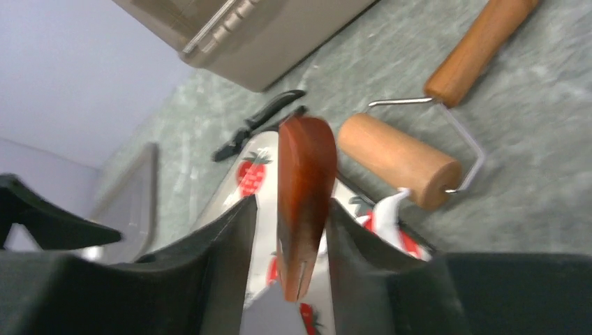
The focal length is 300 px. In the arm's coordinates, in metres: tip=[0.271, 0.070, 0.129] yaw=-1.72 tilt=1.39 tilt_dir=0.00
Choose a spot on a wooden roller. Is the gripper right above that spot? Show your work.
Wooden roller: pixel (401, 160)
Going straight down, the gripper lands at: (398, 244)
Gap right in the picture: about 0.028 m
Gap up in the picture: about 0.048 m
Picture right, in the arm's axes = (cos(yaw), sin(yaw)) = (cos(-1.72), sin(-1.72)) = (-0.149, -0.989)
Picture up, in the arm's axes = (-sin(yaw), cos(yaw)) = (0.989, -0.149)
Move = gap right * picture right + gap up * picture up = 0.028 * (-0.149, -0.989) + 0.048 * (0.989, -0.149) = (0.043, -0.035) m
Goal = tip + move = (0.271, 0.070) + (0.043, -0.035) = (0.314, 0.035) m
Distance to move = sqrt(0.043^2 + (-0.035)^2) = 0.055 m
Lined up (within 0.02 m)? 0.055 >= 0.02, so no
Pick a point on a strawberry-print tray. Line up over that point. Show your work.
Strawberry-print tray: pixel (251, 177)
Going straight down, the gripper lands at: (398, 244)
Gap right in the picture: about -0.174 m
Gap up in the picture: about 0.107 m
Picture right, in the arm's axes = (cos(yaw), sin(yaw)) = (cos(-1.72), sin(-1.72)) = (-0.149, -0.989)
Picture up, in the arm's axes = (-sin(yaw), cos(yaw)) = (0.989, -0.149)
Move = gap right * picture right + gap up * picture up = -0.174 * (-0.149, -0.989) + 0.107 * (0.989, -0.149) = (0.132, 0.156) m
Goal = tip + move = (0.271, 0.070) + (0.132, 0.156) = (0.403, 0.226) m
Distance to move = sqrt(0.132^2 + 0.156^2) = 0.204 m
Lined up to begin with (within 0.02 m)? 0.204 >= 0.02, so no
